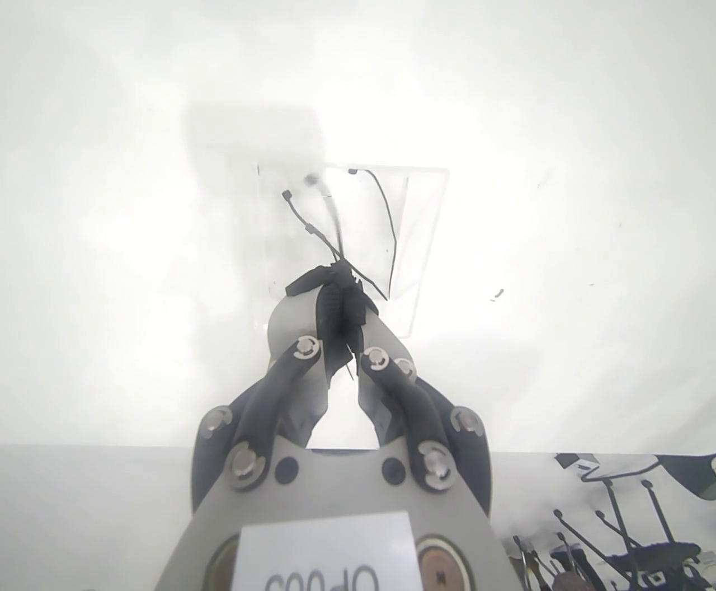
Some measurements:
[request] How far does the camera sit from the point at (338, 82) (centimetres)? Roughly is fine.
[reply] Estimated at 12 cm.
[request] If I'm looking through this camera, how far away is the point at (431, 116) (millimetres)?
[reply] The point at (431, 116) sits about 134 mm away.
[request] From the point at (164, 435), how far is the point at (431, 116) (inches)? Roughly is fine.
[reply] About 13 in.
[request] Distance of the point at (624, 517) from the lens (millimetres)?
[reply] Its depth is about 2209 mm.
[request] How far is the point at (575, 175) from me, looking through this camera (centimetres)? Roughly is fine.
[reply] Somewhere near 16 cm.
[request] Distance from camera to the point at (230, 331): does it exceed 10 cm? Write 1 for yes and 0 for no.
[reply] 1
